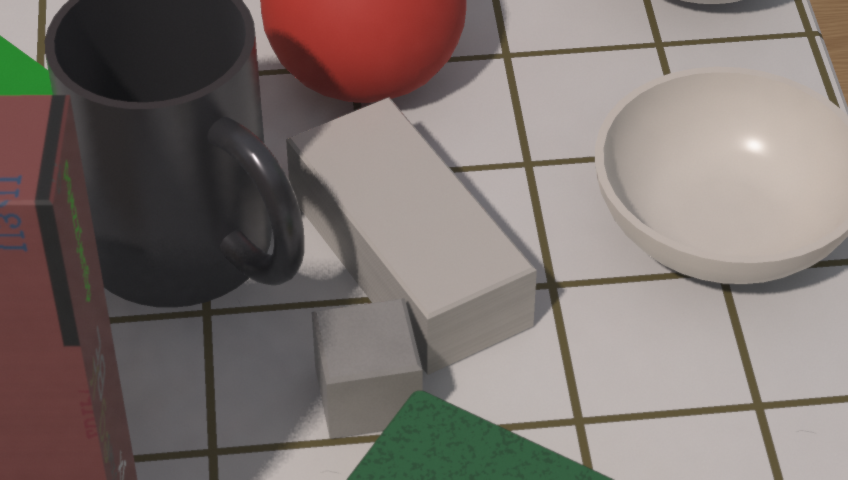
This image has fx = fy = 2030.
Q1. Is the mug near (176, 150) nearer to the point the photo was taken from than the surface at (83, 452)?
A1. No.

Q2. What's the as-the-crow-flies distance from the bowl near (727, 173) to the surface at (83, 452)? Roughly is fine.
A2. Approximately 284 mm.

Q3. the camera and the bowl near (727, 173) less than 1000 mm apart?
A3. Yes.

Q4. What's the distance to the cube near (365, 365) from the camera position? Roughly is fine.
A4. Approximately 634 mm.

Q5. the surface at (38, 146) further than 240 mm from cam
A5. Yes.

Q6. Along the viewing direction, how far away is the block near (412, 232)? Roughly is fine.
A6. Approximately 672 mm.

